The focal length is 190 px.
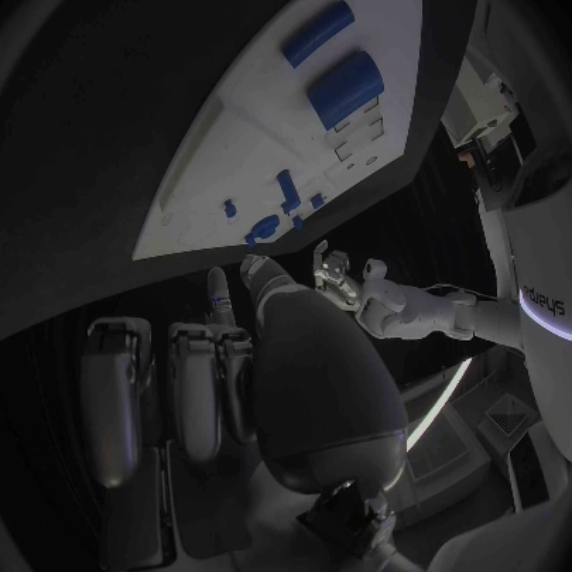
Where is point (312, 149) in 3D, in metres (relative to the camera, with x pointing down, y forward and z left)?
(-0.142, 0.223, -0.037)

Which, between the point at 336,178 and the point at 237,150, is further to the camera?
the point at 336,178

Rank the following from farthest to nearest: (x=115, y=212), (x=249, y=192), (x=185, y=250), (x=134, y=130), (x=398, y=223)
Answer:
(x=398, y=223)
(x=185, y=250)
(x=249, y=192)
(x=115, y=212)
(x=134, y=130)

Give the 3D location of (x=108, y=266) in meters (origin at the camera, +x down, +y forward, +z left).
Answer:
(-0.029, 0.195, 0.252)

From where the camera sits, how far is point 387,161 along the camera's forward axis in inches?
13.84

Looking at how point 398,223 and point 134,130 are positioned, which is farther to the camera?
point 398,223

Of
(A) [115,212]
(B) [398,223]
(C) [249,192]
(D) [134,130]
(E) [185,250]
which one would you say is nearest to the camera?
(D) [134,130]

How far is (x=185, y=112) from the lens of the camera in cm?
11.1

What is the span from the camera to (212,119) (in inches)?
4.49

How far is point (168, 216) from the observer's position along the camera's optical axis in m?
0.194

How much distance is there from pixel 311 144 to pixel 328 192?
172mm

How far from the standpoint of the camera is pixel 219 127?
0.118 meters

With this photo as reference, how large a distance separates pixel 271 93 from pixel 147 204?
0.153 m

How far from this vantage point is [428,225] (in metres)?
1.159

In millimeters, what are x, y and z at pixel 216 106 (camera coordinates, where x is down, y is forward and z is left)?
(-107, 111, 47)

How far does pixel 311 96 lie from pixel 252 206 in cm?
15.7

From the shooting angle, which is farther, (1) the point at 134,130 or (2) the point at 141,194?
(2) the point at 141,194

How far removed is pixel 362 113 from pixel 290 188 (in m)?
0.110

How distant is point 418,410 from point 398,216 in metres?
1.861

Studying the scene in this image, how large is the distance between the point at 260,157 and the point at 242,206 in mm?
83

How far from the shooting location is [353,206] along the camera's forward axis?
626 mm

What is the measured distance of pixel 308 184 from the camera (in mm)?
308

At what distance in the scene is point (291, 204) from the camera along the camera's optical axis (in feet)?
0.718
